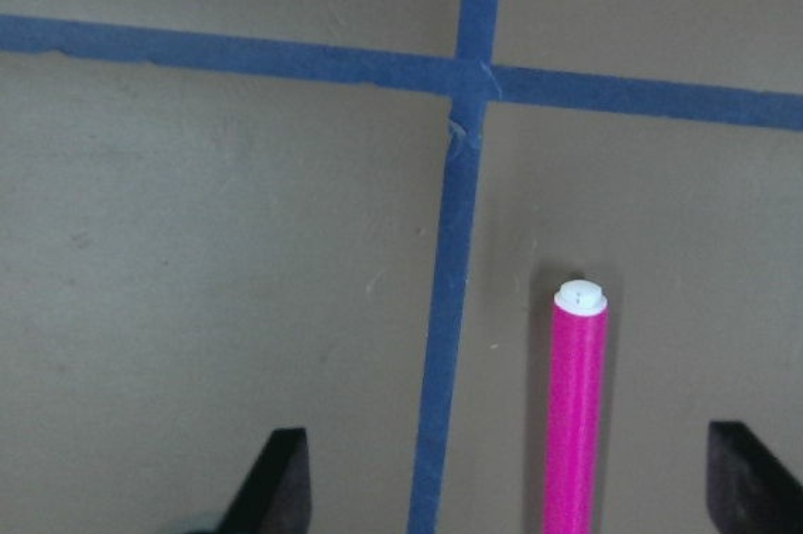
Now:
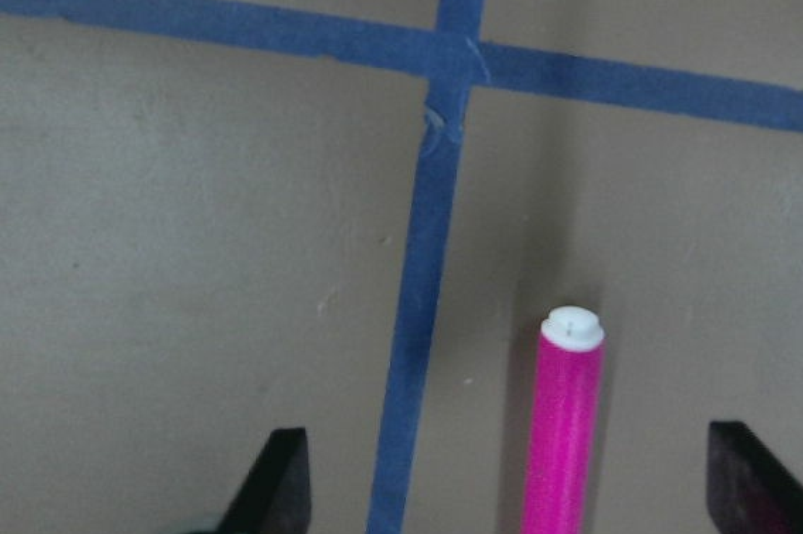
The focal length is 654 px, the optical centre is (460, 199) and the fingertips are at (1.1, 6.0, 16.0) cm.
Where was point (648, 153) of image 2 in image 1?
[636, 150]
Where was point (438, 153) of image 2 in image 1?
[462, 157]
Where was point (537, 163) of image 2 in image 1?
[544, 162]
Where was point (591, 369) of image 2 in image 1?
[598, 331]
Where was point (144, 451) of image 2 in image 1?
[226, 416]
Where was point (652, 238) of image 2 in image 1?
[644, 220]
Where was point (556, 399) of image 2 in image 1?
[569, 356]
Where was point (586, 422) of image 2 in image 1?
[596, 375]
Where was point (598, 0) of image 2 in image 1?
[589, 27]
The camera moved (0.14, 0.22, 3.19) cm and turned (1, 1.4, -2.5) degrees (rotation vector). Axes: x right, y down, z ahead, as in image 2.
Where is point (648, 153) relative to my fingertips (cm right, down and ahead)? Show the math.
Same point in image 1: (636, 150)
Lens distortion: small
Without the rotation = (636, 150) rotated by (-1, -1.4, 2.5) degrees = (621, 169)
Disparity in x = 621 − 648 = -27 px
Pixels from centre = 621 − 460 = 161 px
Depth = (focal length × move right − pixels from centre × move ahead) ÷ disparity = (654 × 0.14 − 161 × 3.19) ÷ (-27) = (91.56 − 513.59) ÷ (-27) = -422.03 ÷ (-27) = 15.6 cm
Right of the camera = (x − centre x) × depth ÷ focal length = (648 − 460) × 15.6 ÷ 654 = 4.5 cm
Down from the camera = (y − centre y) × depth ÷ focal length = (153 − 199) × 15.6 ÷ 654 = -1.1 cm
From the fingertips = (right, down, depth) − fingertips = (4.5, -1.1, 15.6) − (1.1, 6.0, 16.0) = (3.4, -7.1, -0.4) cm
Is that point where the fingertips would close? no
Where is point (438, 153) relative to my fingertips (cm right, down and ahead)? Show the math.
Same point in image 1: (462, 157)
Lens distortion: small
Without the rotation = (462, 157) rotated by (-1, -1.4, 2.5) degrees = (448, 168)
Disparity in y = 168 − 153 = 15 px
Pixels from centre = 168 − 199 = -31 px
Depth = (focal length × move down − pixels from centre × move ahead) ÷ disparity = (654 × 0.22 − (-31) × 3.19) ÷ 15 = (143.88 − (-98.89)) ÷ 15 = 242.77 ÷ 15 = 16.2 cm
Right of the camera = (x − centre x) × depth ÷ focal length = (438 − 460) × 16.2 ÷ 654 = -0.5 cm
Down from the camera = (y − centre y) × depth ÷ focal length = (153 − 199) × 16.2 ÷ 654 = -1.1 cm
From the fingertips = (right, down, depth) − fingertips = (-0.5, -1.1, 16.2) − (1.1, 6.0, 16.0) = (-1.6, -7.1, 0.2) cm
Is that point where the fingertips would close? no
